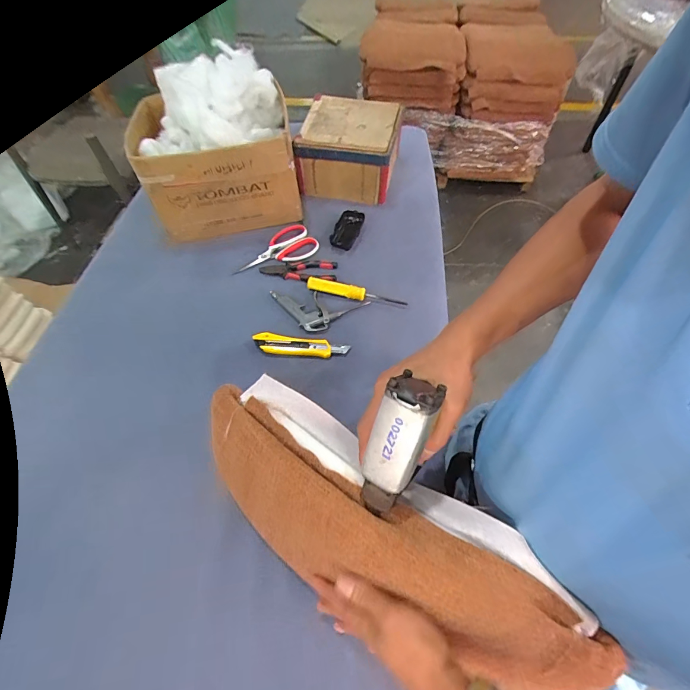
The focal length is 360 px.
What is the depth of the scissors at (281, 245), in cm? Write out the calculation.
Edges: (237, 270), (314, 253)
True size parallel to the image plane ≈ 17.0 cm
Apparent size = √((314 − 237)² + (270 − 253)²) = 79 px
Depth = focal length × true size / apparent size = 360 × 17.0 / 79 = 77.5 cm
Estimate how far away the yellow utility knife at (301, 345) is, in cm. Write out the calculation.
Edges: (252, 339), (349, 351)
True size parallel to the image plane ≈ 17.4 cm
Apparent size = √((349 − 252)² + (351 − 339)²) = 98 px
Depth = focal length × true size / apparent size = 360 × 17.4 / 98 = 63.9 cm
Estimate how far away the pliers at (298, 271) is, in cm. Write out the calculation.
Edges: (259, 271), (337, 268)
True size parallel to the image plane ≈ 16.2 cm
Apparent size = √((337 − 259)² + (271 − 268)²) = 78 px
Depth = focal length × true size / apparent size = 360 × 16.2 / 78 = 74.8 cm
